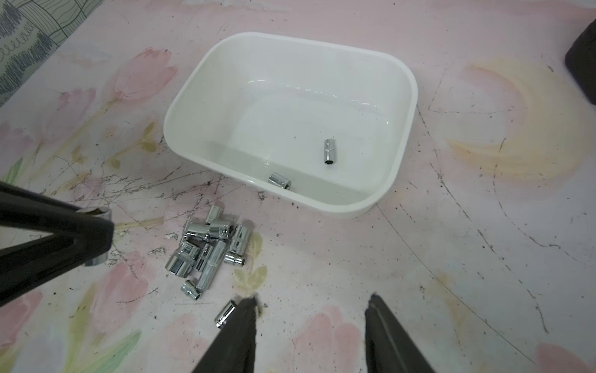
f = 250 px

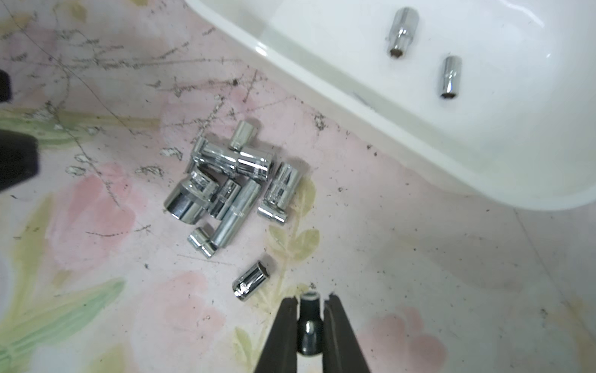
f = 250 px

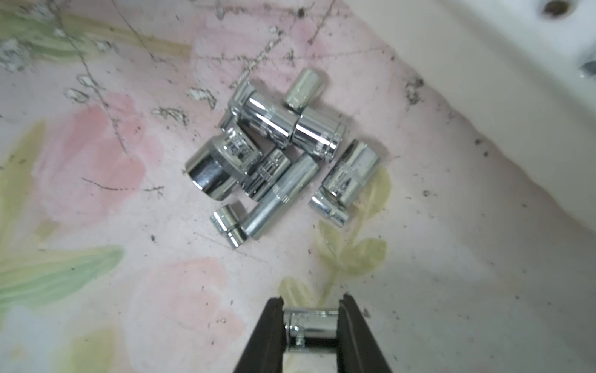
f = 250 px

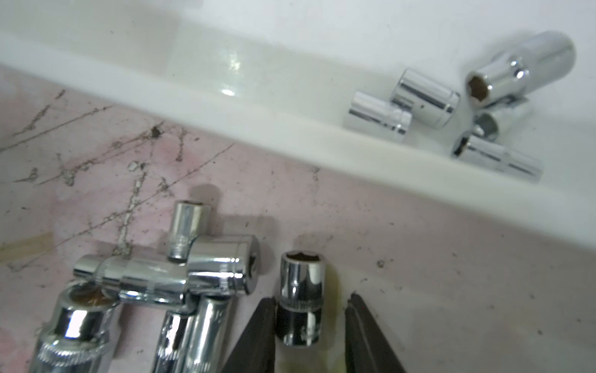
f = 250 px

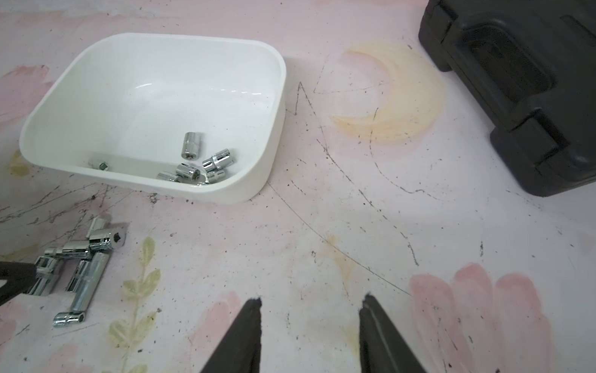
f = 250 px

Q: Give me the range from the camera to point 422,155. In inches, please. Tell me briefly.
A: Point 422,155 is at a depth of 10.4 inches.
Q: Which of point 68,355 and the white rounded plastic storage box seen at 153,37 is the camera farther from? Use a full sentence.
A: Ranking point 68,355 and the white rounded plastic storage box seen at 153,37 by depth, the farther comes out as the white rounded plastic storage box seen at 153,37.
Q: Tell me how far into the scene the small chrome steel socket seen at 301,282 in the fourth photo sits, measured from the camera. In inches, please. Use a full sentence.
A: By my estimate, the small chrome steel socket seen at 301,282 in the fourth photo is 3.6 inches from the camera.
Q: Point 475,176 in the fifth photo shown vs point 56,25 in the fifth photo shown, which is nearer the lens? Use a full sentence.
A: When point 475,176 in the fifth photo shown and point 56,25 in the fifth photo shown are compared by distance to the camera, the closer is point 475,176 in the fifth photo shown.
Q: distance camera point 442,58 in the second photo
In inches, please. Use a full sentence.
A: Point 442,58 in the second photo lies at roughly 6.9 inches from the camera.
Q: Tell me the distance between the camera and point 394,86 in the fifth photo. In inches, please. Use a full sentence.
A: In camera coordinates, point 394,86 in the fifth photo has a depth of 12.0 inches.
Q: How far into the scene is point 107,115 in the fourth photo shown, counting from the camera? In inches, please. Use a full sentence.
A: Point 107,115 in the fourth photo shown has a depth from the camera of 4.7 inches.
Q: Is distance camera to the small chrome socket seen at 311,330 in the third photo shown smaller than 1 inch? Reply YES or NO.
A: NO
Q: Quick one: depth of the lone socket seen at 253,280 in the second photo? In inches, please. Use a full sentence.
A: The range from the camera to the lone socket seen at 253,280 in the second photo is 6.7 inches.
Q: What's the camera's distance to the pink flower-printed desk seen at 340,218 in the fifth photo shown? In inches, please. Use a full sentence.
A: The camera sees the pink flower-printed desk seen at 340,218 in the fifth photo shown at a depth of 9.9 inches.
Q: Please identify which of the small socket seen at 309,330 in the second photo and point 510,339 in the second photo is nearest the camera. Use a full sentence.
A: Comparing the small socket seen at 309,330 in the second photo and point 510,339 in the second photo, the smaller distance from the camera belongs to the small socket seen at 309,330 in the second photo.
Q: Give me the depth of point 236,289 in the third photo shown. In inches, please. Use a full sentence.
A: Point 236,289 in the third photo shown sits 5.3 inches from the camera.
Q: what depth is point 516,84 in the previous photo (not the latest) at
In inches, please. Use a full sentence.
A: Looking through the camera, point 516,84 in the previous photo (not the latest) is about 3.3 inches away.
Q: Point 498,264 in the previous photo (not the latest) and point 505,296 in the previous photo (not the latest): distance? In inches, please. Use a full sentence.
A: From point 498,264 in the previous photo (not the latest) to point 505,296 in the previous photo (not the latest) it is 0.4 inches.
